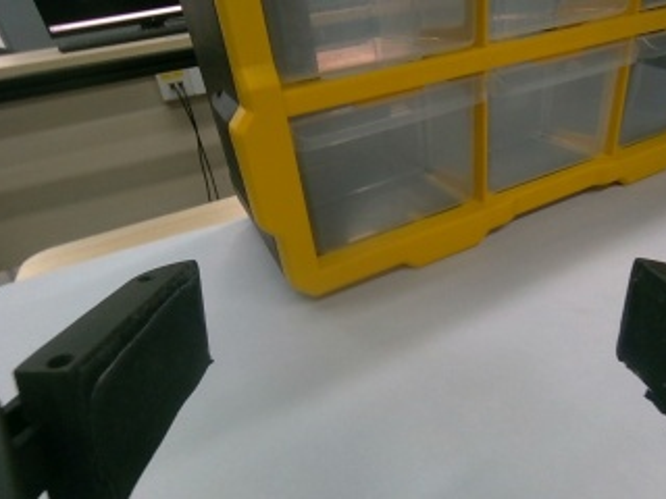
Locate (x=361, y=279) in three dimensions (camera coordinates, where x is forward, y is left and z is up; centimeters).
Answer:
(27.9, -1.8, -1.9)

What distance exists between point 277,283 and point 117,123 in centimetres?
117.1

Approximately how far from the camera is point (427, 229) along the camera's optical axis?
27.2 cm

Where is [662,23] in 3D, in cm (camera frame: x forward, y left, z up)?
(27.6, -21.5, 14.7)

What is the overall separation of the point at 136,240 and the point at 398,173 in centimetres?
28.2

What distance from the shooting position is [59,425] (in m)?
0.063

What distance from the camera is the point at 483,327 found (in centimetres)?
22.9

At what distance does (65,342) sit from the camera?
0.068 m

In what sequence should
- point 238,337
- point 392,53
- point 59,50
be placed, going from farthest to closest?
point 59,50 → point 238,337 → point 392,53

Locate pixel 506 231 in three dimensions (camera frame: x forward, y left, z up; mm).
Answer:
(300, -119, 12)

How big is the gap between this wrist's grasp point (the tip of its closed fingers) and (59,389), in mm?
75

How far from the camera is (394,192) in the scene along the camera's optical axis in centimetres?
26.7

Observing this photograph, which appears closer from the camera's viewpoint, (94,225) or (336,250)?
(336,250)

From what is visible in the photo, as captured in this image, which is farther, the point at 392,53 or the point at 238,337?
the point at 238,337

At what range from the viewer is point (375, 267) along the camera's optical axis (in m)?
0.267

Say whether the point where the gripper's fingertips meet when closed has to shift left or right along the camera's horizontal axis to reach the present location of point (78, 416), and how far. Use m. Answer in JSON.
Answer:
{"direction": "left", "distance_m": 0.052}

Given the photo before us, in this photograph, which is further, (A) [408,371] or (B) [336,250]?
(B) [336,250]

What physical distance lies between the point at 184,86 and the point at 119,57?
16.1 cm

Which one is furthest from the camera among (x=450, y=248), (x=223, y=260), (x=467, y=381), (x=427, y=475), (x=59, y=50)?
(x=59, y=50)

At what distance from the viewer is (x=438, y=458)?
17.5 cm

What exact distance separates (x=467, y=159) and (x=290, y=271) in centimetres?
13.0

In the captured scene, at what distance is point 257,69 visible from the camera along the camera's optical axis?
0.197 metres

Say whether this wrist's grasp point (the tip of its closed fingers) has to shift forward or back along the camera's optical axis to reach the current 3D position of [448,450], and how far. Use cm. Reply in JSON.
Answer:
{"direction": "forward", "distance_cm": 6.5}

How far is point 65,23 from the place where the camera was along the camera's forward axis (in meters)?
1.394

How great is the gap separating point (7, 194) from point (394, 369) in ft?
4.618

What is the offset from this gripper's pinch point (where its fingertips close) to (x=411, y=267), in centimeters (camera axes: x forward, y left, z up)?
(17.0, -3.1, -0.4)

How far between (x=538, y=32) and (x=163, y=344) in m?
0.271
